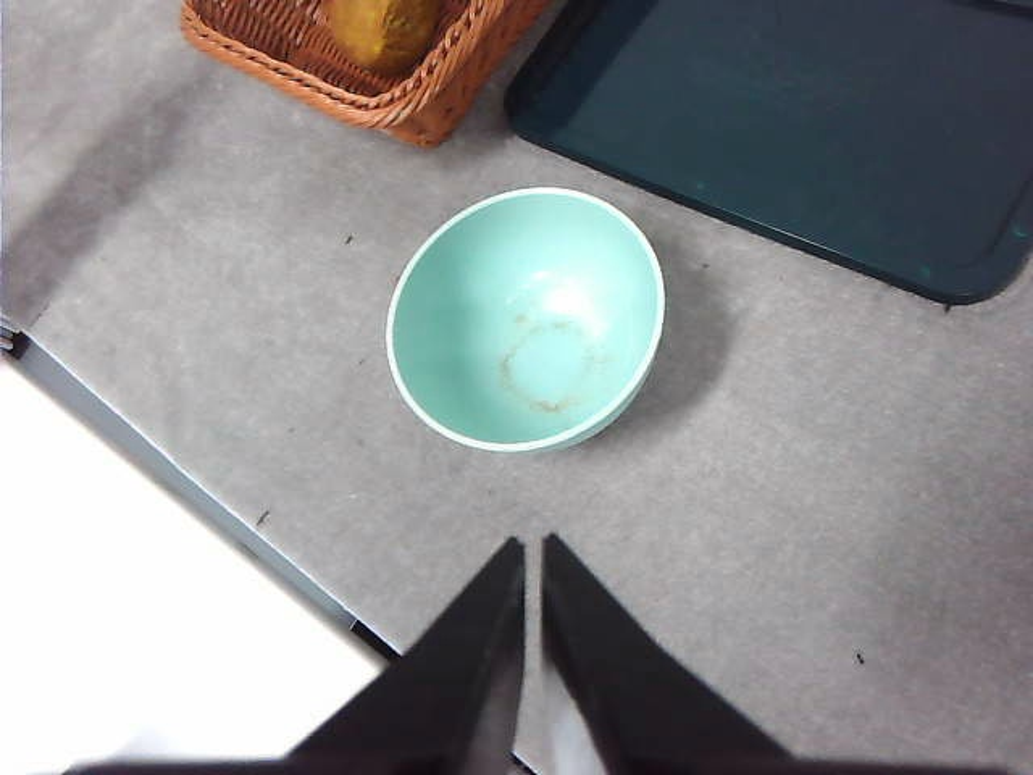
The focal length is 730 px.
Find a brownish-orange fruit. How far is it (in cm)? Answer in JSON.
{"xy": [384, 36], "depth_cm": 41.0}
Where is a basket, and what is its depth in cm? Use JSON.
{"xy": [278, 41], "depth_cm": 46.2}
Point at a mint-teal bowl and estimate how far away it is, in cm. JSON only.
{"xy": [525, 318], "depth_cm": 35.9}
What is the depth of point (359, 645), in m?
0.332
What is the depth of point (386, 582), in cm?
33.7
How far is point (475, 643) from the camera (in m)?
0.086
